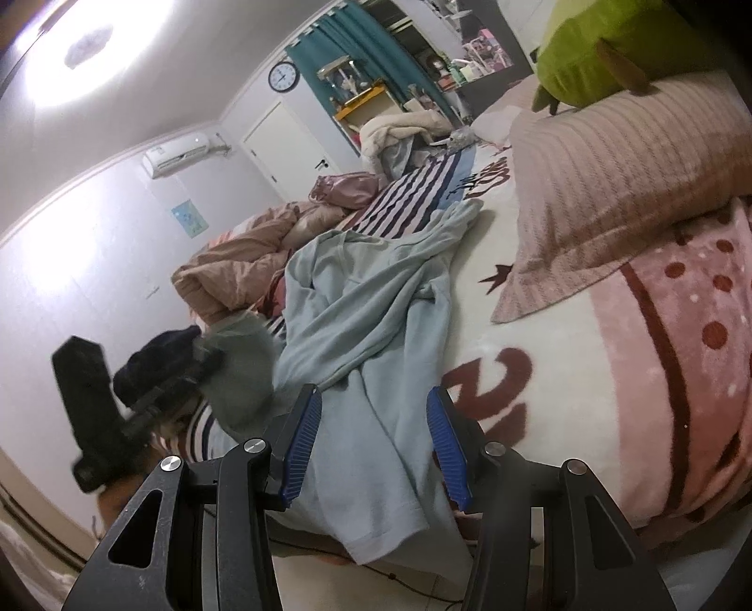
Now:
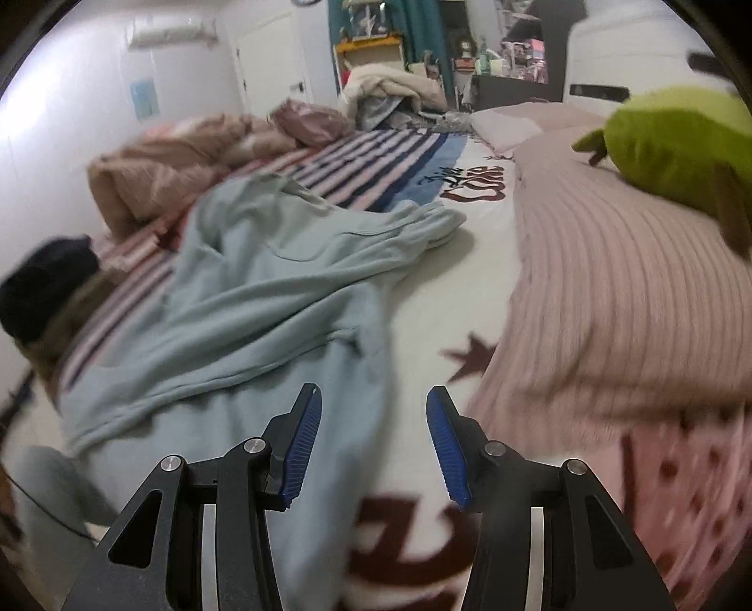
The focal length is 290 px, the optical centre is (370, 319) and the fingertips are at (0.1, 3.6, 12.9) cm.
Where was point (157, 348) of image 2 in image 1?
[301, 354]
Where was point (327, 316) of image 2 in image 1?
[416, 284]
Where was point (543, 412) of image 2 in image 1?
[547, 276]
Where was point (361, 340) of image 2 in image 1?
[433, 288]
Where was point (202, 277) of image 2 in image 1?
[310, 305]
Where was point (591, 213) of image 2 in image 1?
[537, 146]
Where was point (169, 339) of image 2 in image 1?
[308, 345]
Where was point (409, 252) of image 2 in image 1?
[457, 233]
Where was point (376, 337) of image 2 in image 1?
[438, 286]
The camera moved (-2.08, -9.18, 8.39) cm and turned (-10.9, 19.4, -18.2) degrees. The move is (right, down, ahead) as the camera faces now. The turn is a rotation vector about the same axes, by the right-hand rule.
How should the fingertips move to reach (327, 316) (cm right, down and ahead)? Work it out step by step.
Match in image 1: (416, 284)
Lens distortion: small
Corrected for the turn = (416, 284) rotated by (10.9, -19.4, 18.2) degrees = (336, 228)
Parallax in y = 228 - 316 = -88 px
Pixels from centre = 228 - 319 = -91 px
Depth = (focal length × move down - pixels from centre × move ahead) / parallax = (290 × (-9.18) - (-91) × 8.39) / (-88) = (-2662.2 - (-763.49)) / (-88) = -1898.71 / (-88) = 21.6 cm
Right of the camera = (x - centre x) × depth / focal length = (327 - 370) × 21.6 / 290 = -3.2 cm
Down from the camera = (y - centre y) × depth / focal length = (316 - 319) × 21.6 / 290 = -0.2 cm
Offset = (right, down, depth) - fingertips = (-3.2, -0.2, 21.6) - (0.1, 3.6, 12.9) = (-3.3, -3.8, 8.7) cm
Would closing now pinch that exact spot? no
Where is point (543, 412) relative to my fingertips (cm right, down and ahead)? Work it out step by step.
Match in image 1: (547, 276)
Lens distortion: too large to triangulate
Estimated depth ≈ 13.6 cm
Right of the camera ≈ 9.7 cm
Down from the camera ≈ 5.2 cm
Offset = (right, down, depth) - fingertips = (9.7, 5.2, 13.6) - (0.1, 3.6, 12.9) = (9.6, 1.6, 0.7) cm
Would closing now pinch that exact spot? no
